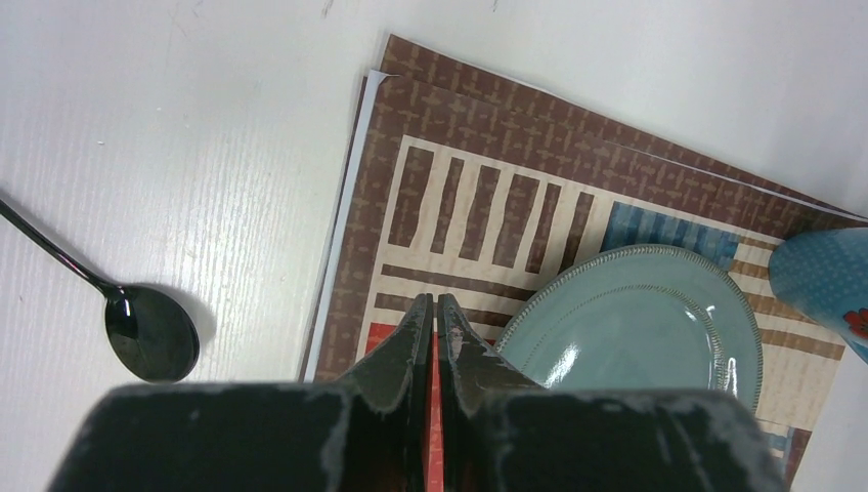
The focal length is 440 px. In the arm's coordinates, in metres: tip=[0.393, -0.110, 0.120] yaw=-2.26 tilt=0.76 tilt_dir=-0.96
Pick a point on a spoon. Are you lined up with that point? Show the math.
Spoon: at (148, 325)
Where the gripper would land if lowered vertically: (390, 252)
Gap right in the picture ≈ -0.121 m
Gap up in the picture ≈ -0.030 m
Picture right, in the arm's axes = (cos(yaw), sin(yaw)) = (cos(-2.26), sin(-2.26)) = (-0.636, -0.772)
Picture up, in the arm's axes = (-sin(yaw), cos(yaw)) = (0.772, -0.636)
Move = gap right × picture right + gap up × picture up = -0.121 × (-0.636, -0.772) + (-0.030) × (0.772, -0.636) = (0.054, 0.112) m
Target = tip + move = (0.393, -0.110) + (0.054, 0.112) = (0.447, 0.002) m
Distance to move = √(0.054² + 0.112²) = 0.124 m
Lined up (within 0.02 m)? 0.124 ≥ 0.02, so no
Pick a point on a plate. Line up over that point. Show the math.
Plate: at (640, 323)
Where the gripper would land if lowered vertically: (390, 252)
Gap right in the picture ≈ 0.165 m
Gap up in the picture ≈ -0.054 m
Picture right, in the arm's axes = (cos(yaw), sin(yaw)) = (cos(-2.26), sin(-2.26)) = (-0.636, -0.772)
Picture up, in the arm's axes = (-sin(yaw), cos(yaw)) = (0.772, -0.636)
Move = gap right × picture right + gap up × picture up = 0.165 × (-0.636, -0.772) + (-0.054) × (0.772, -0.636) = (-0.147, -0.093) m
Target = tip + move = (0.393, -0.110) + (-0.147, -0.093) = (0.246, -0.203) m
Distance to move = √((-0.147)² + (-0.093)²) = 0.174 m
Lined up before moving (within 0.02 m)? 0.174 ≥ 0.02, so no
